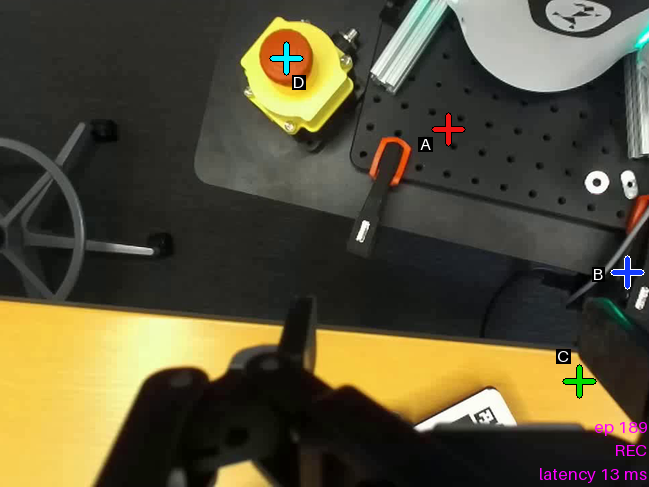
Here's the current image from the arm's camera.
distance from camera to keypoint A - 429 mm
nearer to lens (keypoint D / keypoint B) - keypoint D
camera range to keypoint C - 397 mm
